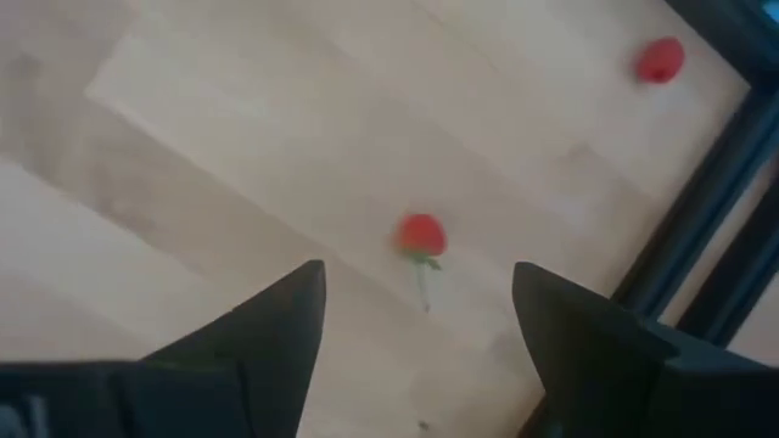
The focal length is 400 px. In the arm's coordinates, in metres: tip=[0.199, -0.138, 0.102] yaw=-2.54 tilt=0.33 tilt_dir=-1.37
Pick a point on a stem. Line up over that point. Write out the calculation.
Stem: pixel (422, 282)
Where the gripper would land: (381, 240)
Error right in the picture ≈ 0.025 m
Error up in the picture ≈ -0.026 m
Picture right, in the arm's axes = (cos(yaw), sin(yaw)) = (cos(-2.54), sin(-2.54)) = (-0.824, -0.566)
Picture up, in the arm's axes = (-sin(yaw), cos(yaw)) = (0.566, -0.824)
Move = error right × picture right + error up × picture up = 0.025 × (-0.824, -0.566) + (-0.026) × (0.566, -0.824) = (-0.035, 0.007) m
Target = tip + move = (0.199, -0.138) + (-0.035, 0.007) = (0.164, -0.131) m
Distance to move = √((-0.035)² + 0.007²) = 0.036 m
Lined up before the move (within 0.02 m)? 0.036 ≥ 0.02, so no
